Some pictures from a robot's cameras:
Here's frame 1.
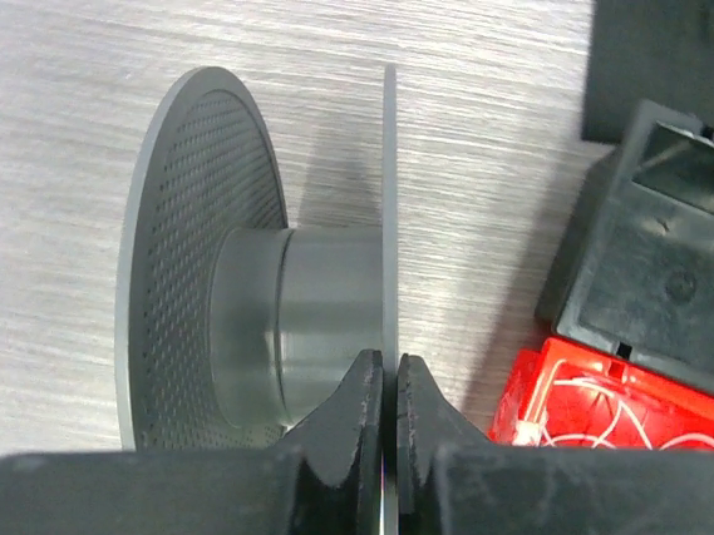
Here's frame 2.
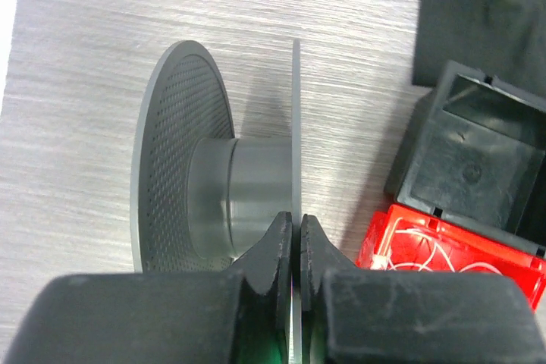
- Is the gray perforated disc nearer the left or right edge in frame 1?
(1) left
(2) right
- 1
